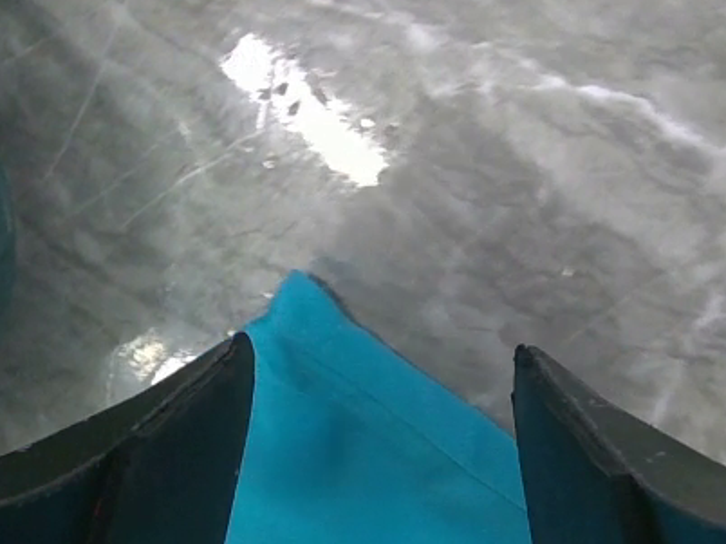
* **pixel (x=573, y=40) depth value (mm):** 179
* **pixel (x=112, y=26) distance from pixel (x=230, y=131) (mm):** 40
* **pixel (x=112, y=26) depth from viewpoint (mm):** 185
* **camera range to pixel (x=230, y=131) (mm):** 186
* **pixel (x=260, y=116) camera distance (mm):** 185
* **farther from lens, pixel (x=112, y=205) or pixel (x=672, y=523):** pixel (x=112, y=205)
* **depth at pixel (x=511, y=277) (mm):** 185
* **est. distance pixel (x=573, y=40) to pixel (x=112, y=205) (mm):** 127
